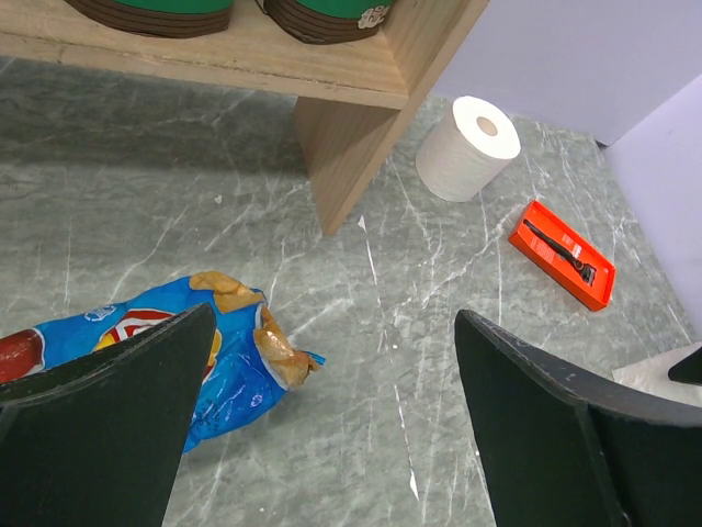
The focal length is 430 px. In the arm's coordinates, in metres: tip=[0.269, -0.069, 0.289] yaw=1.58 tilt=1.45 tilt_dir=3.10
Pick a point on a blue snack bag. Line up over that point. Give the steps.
Blue snack bag: pixel (255, 365)
Where the gripper would land: (236, 426)
Gap right in the image ≈ 0.005 m
Gap up in the image ≈ 0.041 m
Image right, in the arm's axes = (cos(yaw), sin(yaw)) = (cos(1.58), sin(1.58)) = (-0.009, 1.000)
Image up, in the arm's axes = (-sin(yaw), cos(yaw)) = (-1.000, -0.009)
Move = gap right × image right + gap up × image up = 0.005 × (-0.009, 1.000) + 0.041 × (-1.000, -0.009) = (-0.041, 0.005) m
Goal = tip + move = (0.269, -0.069) + (-0.041, 0.005) = (0.228, -0.064) m
Length of the move = √((-0.041)² + 0.005²) = 0.041 m
Already lined up (within 0.02 m)? 0.041 ≥ 0.02, so no
